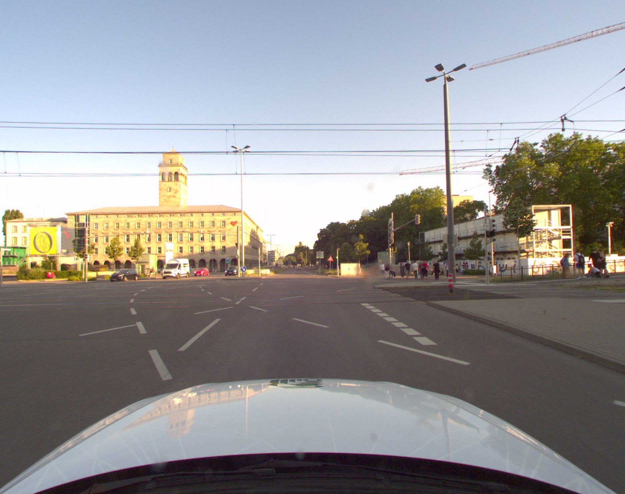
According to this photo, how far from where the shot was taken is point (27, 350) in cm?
535

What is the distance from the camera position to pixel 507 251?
47.0m

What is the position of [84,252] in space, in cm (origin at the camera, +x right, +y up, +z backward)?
(-2890, -69, -3895)

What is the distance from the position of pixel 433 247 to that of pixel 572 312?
65.8 meters

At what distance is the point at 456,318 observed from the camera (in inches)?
318

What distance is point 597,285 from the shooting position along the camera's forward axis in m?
18.5

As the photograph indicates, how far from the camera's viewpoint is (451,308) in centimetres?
910

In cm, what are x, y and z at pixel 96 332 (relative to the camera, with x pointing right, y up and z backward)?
(-478, -186, -676)

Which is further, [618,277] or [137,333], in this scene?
[618,277]

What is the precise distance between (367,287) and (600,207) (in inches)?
2017

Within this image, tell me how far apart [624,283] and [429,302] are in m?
15.5

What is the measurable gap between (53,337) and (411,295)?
39.5 feet

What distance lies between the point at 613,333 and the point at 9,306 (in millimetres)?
17596

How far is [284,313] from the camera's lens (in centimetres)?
935

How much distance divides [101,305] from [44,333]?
16.9ft

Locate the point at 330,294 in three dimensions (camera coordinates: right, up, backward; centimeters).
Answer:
(77, -216, -1498)

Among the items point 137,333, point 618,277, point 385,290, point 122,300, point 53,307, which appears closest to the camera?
point 137,333

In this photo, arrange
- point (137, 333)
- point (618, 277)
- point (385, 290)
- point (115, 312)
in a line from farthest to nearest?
point (618, 277) > point (385, 290) > point (115, 312) > point (137, 333)

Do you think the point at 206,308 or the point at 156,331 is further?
the point at 206,308

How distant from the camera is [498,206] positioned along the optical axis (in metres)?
59.1

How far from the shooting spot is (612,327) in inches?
247

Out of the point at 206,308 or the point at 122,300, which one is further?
the point at 122,300

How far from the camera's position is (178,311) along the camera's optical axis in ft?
31.7
